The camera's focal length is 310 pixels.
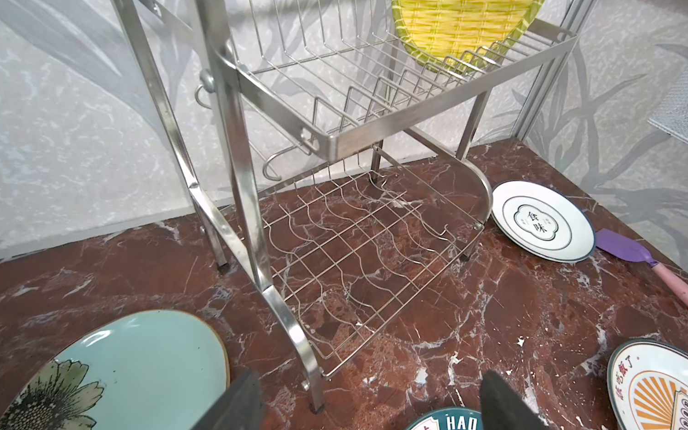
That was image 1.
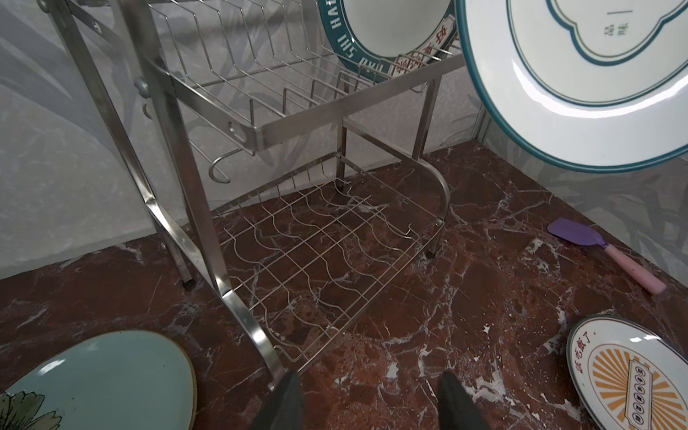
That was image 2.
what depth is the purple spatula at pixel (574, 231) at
0.572m or so.

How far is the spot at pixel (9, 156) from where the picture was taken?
Depth: 0.432m.

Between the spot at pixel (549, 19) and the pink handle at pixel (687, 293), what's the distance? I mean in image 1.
The distance is about 0.562m.

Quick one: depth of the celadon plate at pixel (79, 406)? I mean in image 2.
Approximately 0.356m.

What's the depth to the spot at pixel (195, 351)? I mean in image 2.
That's 0.407m.

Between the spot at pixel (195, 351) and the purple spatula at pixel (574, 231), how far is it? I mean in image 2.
The distance is about 0.679m.

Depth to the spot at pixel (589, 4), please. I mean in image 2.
0.159m from the camera.

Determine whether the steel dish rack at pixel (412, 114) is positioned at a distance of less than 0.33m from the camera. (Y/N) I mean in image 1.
Y

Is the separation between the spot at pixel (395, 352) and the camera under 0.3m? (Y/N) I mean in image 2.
N

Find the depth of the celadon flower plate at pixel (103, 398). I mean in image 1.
The depth is 0.351m.

